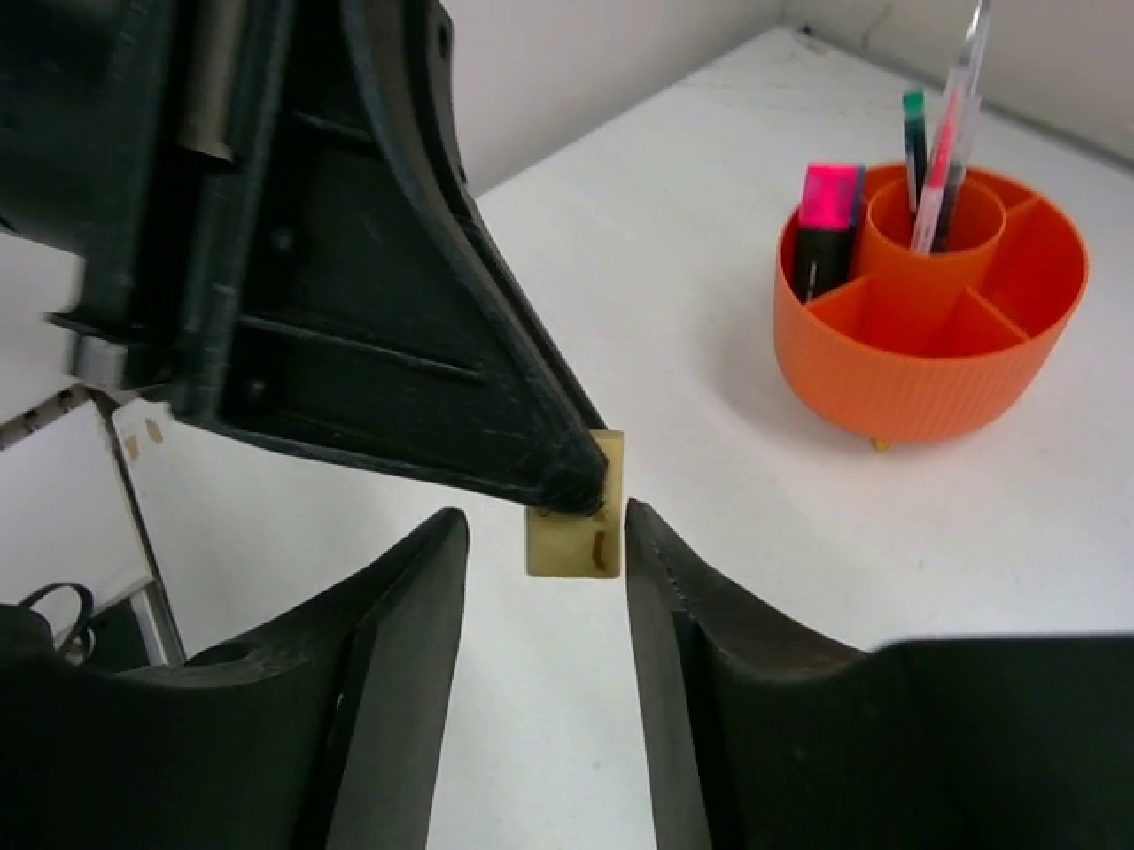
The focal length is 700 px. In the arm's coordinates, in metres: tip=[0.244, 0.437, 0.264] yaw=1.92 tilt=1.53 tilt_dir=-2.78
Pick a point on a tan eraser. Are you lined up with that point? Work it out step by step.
Tan eraser: at (571, 548)
Where the gripper would land, going straight down: (545, 520)
Error right in the image ≈ 0.004 m
Error up in the image ≈ -0.004 m
Image right, in the arm's axes = (cos(yaw), sin(yaw)) = (cos(1.92), sin(1.92)) = (-0.342, 0.940)
Image up, in the arm's axes = (-sin(yaw), cos(yaw)) = (-0.940, -0.342)
Move = error right · image right + error up · image up = 0.004 · (-0.342, 0.940) + (-0.004) · (-0.940, -0.342) = (0.002, 0.005) m
Goal = tip + move = (0.244, 0.437) + (0.002, 0.005) = (0.246, 0.442) m
Length of the move = √(0.002² + 0.005²) = 0.005 m
Lined up (within 0.02 m)? 0.005 < 0.02, so yes
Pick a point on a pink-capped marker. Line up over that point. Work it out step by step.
Pink-capped marker: at (826, 199)
Where the gripper would land, going straight down: (545, 520)
Error right in the image ≈ 0.124 m
Error up in the image ≈ 0.247 m
Image right, in the arm's axes = (cos(yaw), sin(yaw)) = (cos(1.92), sin(1.92)) = (-0.342, 0.940)
Image up, in the arm's axes = (-sin(yaw), cos(yaw)) = (-0.940, -0.342)
Move = error right · image right + error up · image up = 0.124 · (-0.342, 0.940) + 0.247 · (-0.940, -0.342) = (-0.275, 0.032) m
Goal = tip + move = (0.244, 0.437) + (-0.275, 0.032) = (-0.031, 0.469) m
Length of the move = √((-0.275)² + 0.032²) = 0.277 m
Lined up to begin with (within 0.02 m)? 0.277 ≥ 0.02, so no
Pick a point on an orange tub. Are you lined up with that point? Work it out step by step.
Orange tub: at (904, 390)
Where the gripper would land, going straight down: (545, 520)
Error right in the image ≈ 0.143 m
Error up in the image ≈ 0.146 m
Image right, in the arm's axes = (cos(yaw), sin(yaw)) = (cos(1.92), sin(1.92)) = (-0.342, 0.940)
Image up, in the arm's axes = (-sin(yaw), cos(yaw)) = (-0.940, -0.342)
Move = error right · image right + error up · image up = 0.143 · (-0.342, 0.940) + 0.146 · (-0.940, -0.342) = (-0.186, 0.084) m
Goal = tip + move = (0.244, 0.437) + (-0.186, 0.084) = (0.058, 0.521) m
Length of the move = √((-0.186)² + 0.084²) = 0.204 m
Lined up (within 0.02 m)? 0.204 ≥ 0.02, so no
